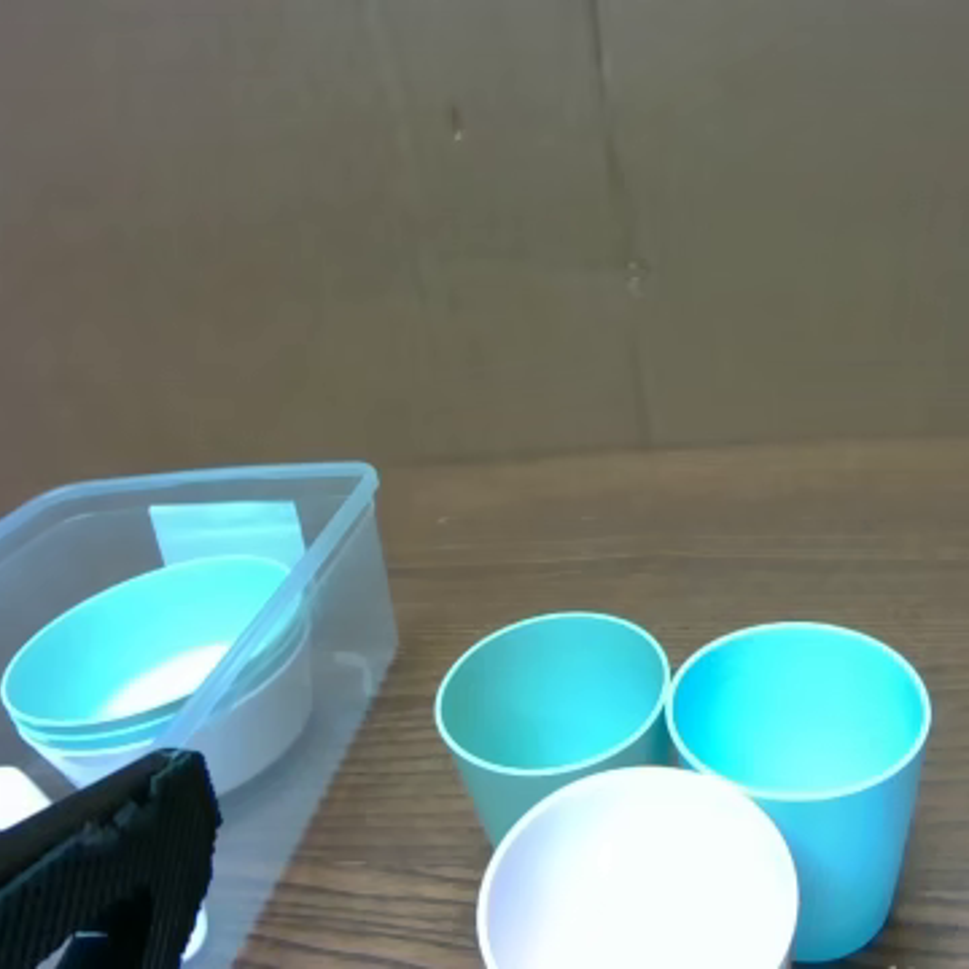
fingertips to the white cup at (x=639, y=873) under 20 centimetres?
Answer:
yes
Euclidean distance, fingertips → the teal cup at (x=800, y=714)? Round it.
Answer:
21 centimetres
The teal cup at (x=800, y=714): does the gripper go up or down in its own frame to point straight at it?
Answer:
down
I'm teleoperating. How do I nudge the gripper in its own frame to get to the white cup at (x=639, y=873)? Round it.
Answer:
right 1 centimetre / down 11 centimetres / forward 8 centimetres
